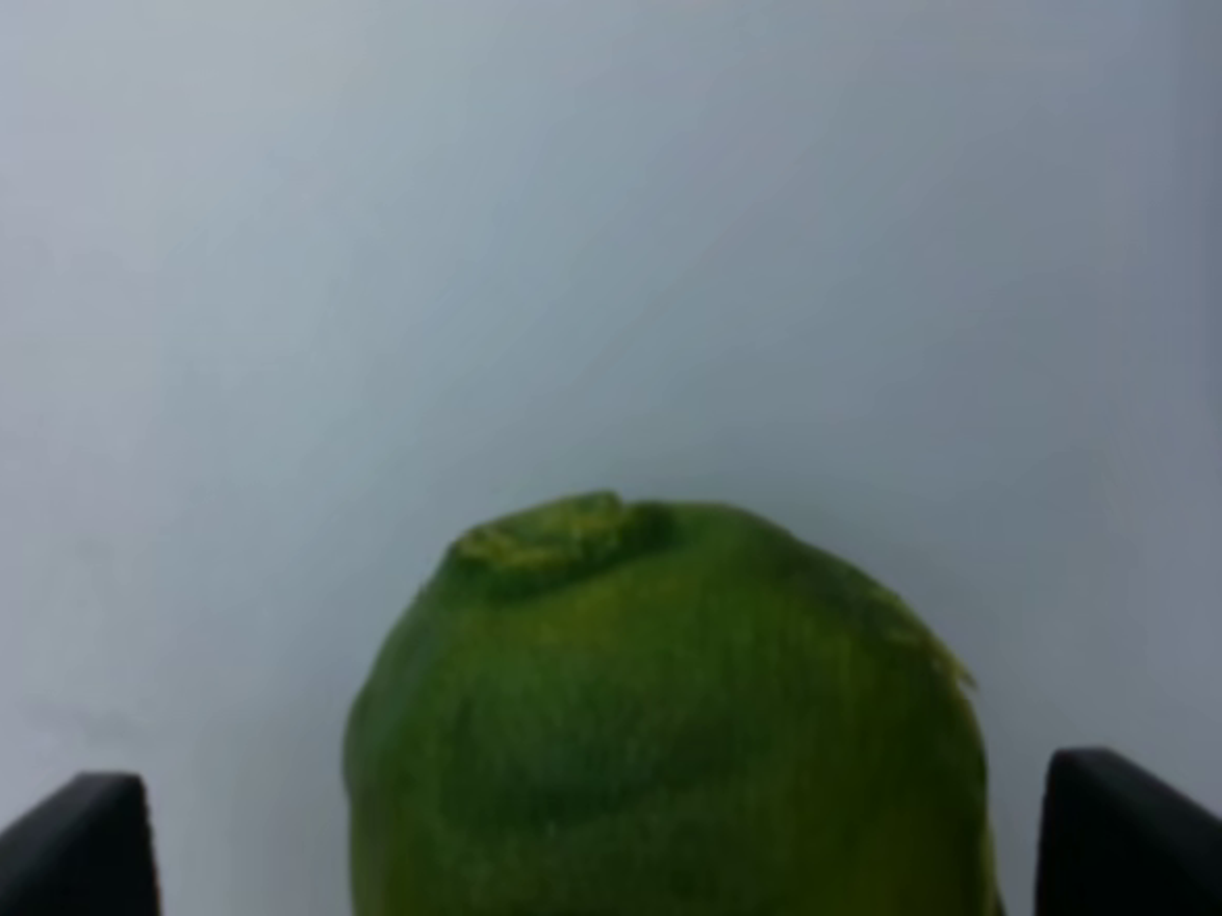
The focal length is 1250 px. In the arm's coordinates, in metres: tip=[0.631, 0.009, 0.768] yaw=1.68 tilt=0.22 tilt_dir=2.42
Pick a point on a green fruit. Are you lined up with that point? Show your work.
Green fruit: pixel (665, 758)
Going straight down, the gripper lands at: (602, 832)
Gap right in the picture ≈ 0.004 m
Gap up in the picture ≈ 0.009 m
Picture right, in the arm's axes = (cos(yaw), sin(yaw)) = (cos(1.68), sin(1.68)) = (-0.109, 0.994)
Picture up, in the arm's axes = (-sin(yaw), cos(yaw)) = (-0.994, -0.109)
Move = gap right × picture right + gap up × picture up = 0.004 × (-0.109, 0.994) + 0.009 × (-0.994, -0.109) = (-0.009, 0.003) m
Goal = tip + move = (0.631, 0.009) + (-0.009, 0.003) = (0.622, 0.012) m
Distance to move = √((-0.009)² + 0.003²) = 0.009 m
Lined up (within 0.02 m)? 0.009 < 0.02, so yes
